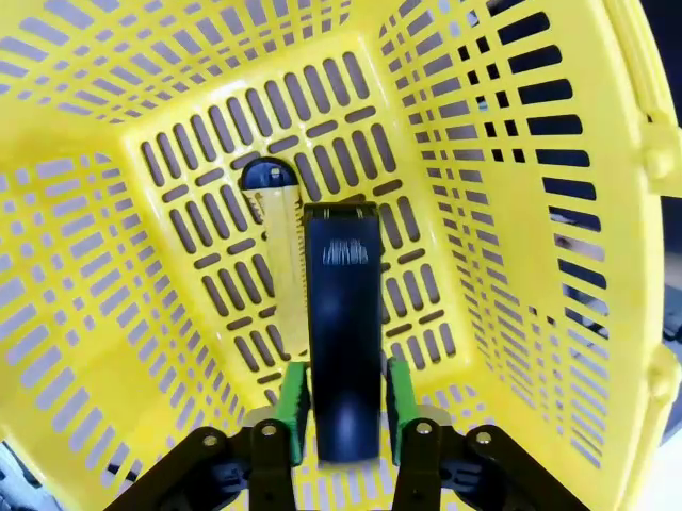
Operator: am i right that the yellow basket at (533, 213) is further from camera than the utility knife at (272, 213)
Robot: nope
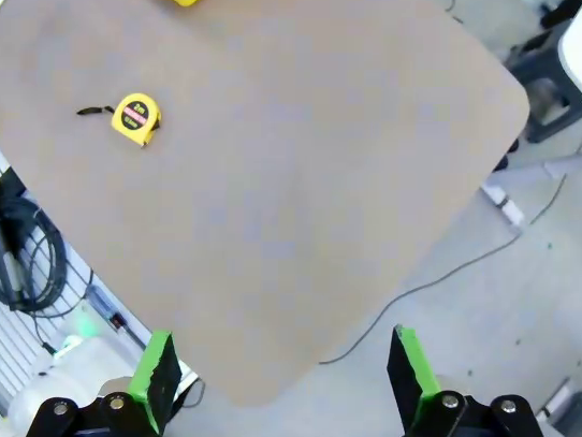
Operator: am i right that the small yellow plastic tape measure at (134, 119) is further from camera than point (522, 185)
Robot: nope
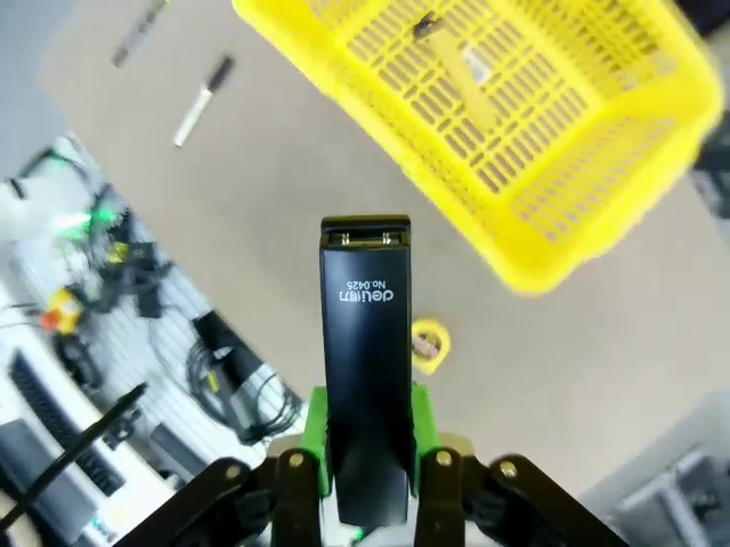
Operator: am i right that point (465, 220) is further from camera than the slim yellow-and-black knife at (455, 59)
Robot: nope
